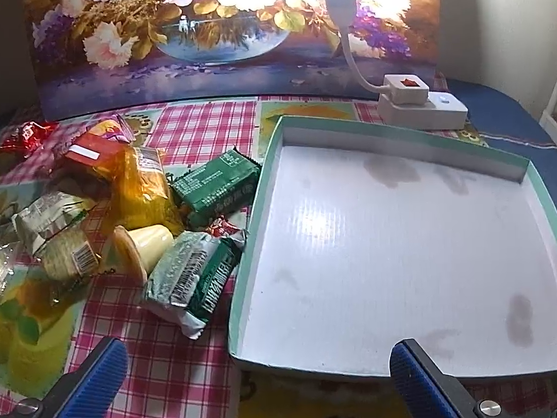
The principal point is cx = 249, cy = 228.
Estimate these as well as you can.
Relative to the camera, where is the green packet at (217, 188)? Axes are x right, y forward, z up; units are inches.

(-1.2, 9.9, 1.8)

